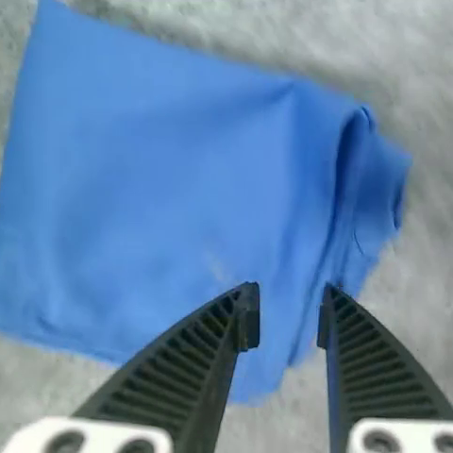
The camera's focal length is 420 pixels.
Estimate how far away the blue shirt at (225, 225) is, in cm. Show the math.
Real span ≈ 17.9 cm
Edges: (4, 160), (369, 268)
Span in pixels = √((369 − 4)² + (268 − 160)²) = 381 px
Depth = focal length × real span ÷ span in pixels = 420 × 17.9 ÷ 381 = 19.7 cm
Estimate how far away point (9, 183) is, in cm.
19.1
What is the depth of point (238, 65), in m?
0.19
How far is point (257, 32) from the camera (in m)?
0.20
